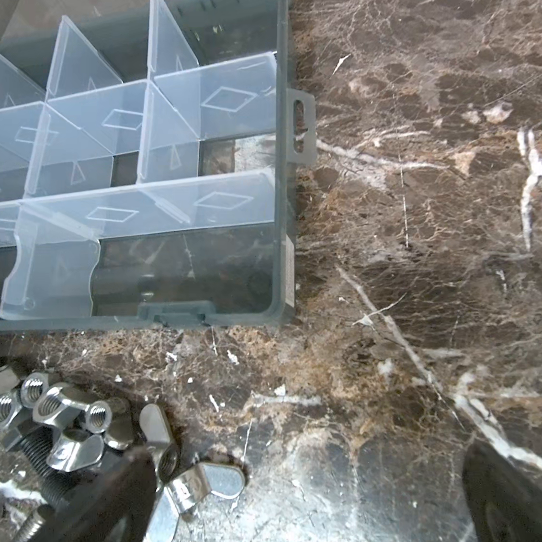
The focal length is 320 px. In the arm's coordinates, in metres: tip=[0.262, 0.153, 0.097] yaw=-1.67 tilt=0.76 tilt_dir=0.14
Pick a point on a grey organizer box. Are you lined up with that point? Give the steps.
Grey organizer box: pixel (50, 144)
Going straight down, the gripper lands at: (343, 422)
Error right in the image ≈ -0.168 m
Error up in the image ≈ 0.153 m
Image right, in the arm's axes = (cos(yaw), sin(yaw)) = (cos(-1.67), sin(-1.67)) = (-0.099, -0.995)
Image up, in the arm's axes = (-sin(yaw), cos(yaw)) = (0.995, -0.099)
Move = error right × image right + error up × image up = -0.168 × (-0.099, -0.995) + 0.153 × (0.995, -0.099) = (0.169, 0.152) m
Goal = tip + move = (0.262, 0.153) + (0.169, 0.152) = (0.431, 0.305) m
Distance to move = √(0.169² + 0.152²) = 0.227 m
Lined up (within 0.02 m)? 0.227 ≥ 0.02, so no
